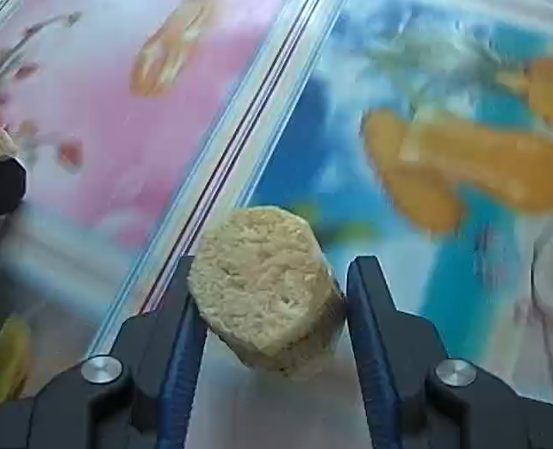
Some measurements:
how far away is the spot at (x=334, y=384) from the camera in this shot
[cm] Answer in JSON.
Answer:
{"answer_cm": 13}
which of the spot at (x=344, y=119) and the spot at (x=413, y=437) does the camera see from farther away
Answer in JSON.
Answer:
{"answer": "spot at (x=344, y=119)"}
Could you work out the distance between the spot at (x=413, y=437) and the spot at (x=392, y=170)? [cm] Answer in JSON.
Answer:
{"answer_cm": 10}
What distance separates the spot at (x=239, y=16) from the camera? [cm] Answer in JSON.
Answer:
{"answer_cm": 19}
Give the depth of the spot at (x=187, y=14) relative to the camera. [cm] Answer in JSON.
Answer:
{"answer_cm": 19}
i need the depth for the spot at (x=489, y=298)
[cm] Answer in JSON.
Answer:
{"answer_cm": 13}
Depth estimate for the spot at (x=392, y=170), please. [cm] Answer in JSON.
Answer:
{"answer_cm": 15}
